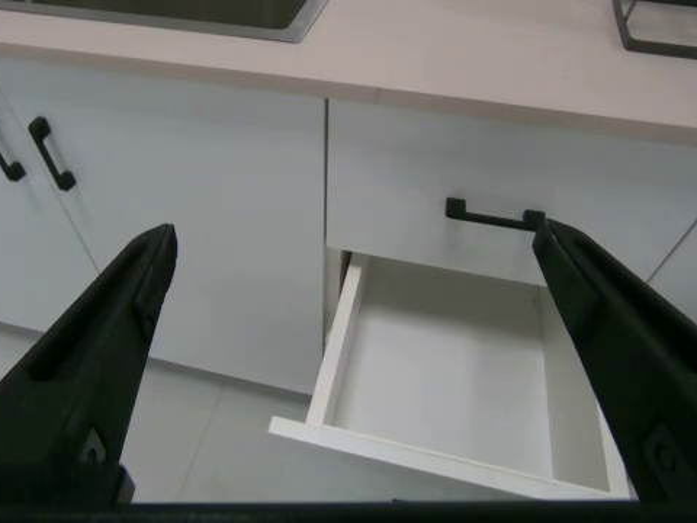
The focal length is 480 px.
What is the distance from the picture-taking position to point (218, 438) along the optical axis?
0.939 metres

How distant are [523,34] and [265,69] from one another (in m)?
0.291

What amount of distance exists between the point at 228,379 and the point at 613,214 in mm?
798

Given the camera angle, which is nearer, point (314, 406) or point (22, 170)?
point (314, 406)

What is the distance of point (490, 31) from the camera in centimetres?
53.2

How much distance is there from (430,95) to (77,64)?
1.163ft

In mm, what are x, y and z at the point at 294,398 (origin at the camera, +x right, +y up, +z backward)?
(-118, -290, -998)

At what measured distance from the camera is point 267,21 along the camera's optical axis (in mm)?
519

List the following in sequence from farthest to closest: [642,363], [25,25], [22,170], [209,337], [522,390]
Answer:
[209,337] > [522,390] > [22,170] > [25,25] > [642,363]

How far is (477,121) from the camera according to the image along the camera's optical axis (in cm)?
45.4

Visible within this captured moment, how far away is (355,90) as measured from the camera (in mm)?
438

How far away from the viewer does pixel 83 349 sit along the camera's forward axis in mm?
85

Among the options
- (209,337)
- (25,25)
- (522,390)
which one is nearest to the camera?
(25,25)

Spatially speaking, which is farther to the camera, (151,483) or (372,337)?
(151,483)

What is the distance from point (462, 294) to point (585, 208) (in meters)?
0.319

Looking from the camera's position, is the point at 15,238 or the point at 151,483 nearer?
the point at 15,238

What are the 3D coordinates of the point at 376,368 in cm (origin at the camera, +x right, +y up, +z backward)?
(4.0, -15.7, -70.2)

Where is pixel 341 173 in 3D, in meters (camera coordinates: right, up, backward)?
(-0.009, 0.097, -0.528)

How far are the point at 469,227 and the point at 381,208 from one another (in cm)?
10.3

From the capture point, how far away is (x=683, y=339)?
0.296ft

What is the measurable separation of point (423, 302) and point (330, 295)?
0.568 feet

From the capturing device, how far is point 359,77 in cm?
44.3

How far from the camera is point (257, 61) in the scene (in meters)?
0.458
